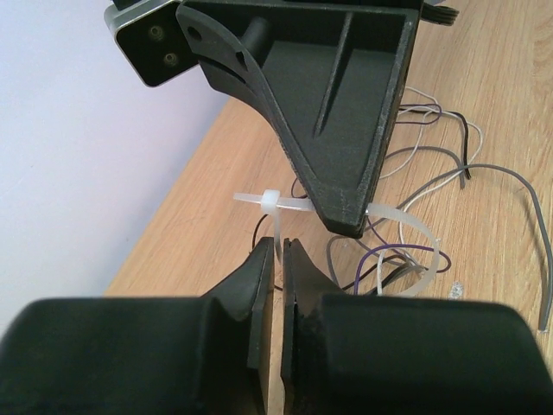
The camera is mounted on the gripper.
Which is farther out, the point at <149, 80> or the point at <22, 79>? point at <22, 79>
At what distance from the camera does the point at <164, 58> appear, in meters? 0.188
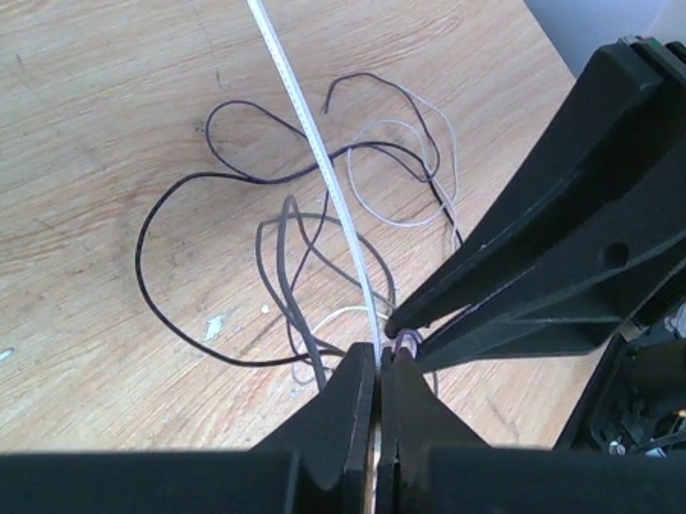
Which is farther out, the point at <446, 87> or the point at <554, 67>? point at <554, 67>
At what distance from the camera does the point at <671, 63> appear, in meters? 0.175
